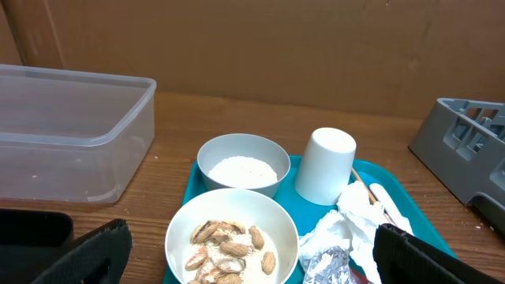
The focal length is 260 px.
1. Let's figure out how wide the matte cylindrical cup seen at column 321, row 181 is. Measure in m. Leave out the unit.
0.063
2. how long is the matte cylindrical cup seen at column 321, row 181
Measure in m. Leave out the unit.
0.099
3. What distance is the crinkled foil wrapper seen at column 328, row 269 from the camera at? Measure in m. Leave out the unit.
0.232
